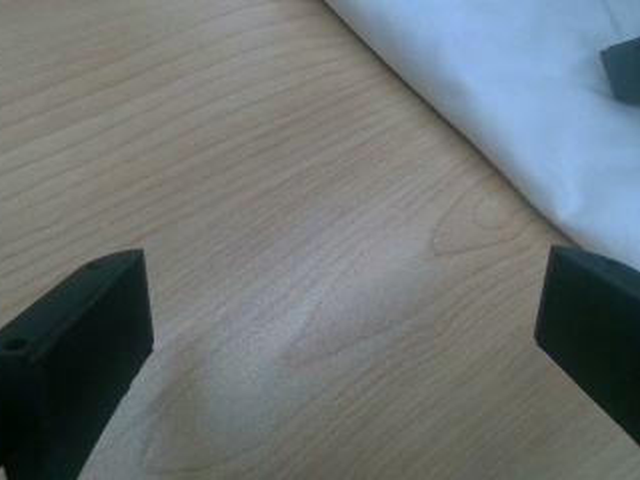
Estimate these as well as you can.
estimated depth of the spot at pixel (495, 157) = 15 centimeters
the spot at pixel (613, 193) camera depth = 14 centimeters
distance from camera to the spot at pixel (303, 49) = 18 centimeters
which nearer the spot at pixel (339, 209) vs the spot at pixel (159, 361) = the spot at pixel (159, 361)
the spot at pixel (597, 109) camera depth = 16 centimeters
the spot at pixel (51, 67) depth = 16 centimeters
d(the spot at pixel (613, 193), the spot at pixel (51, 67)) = 20 centimeters
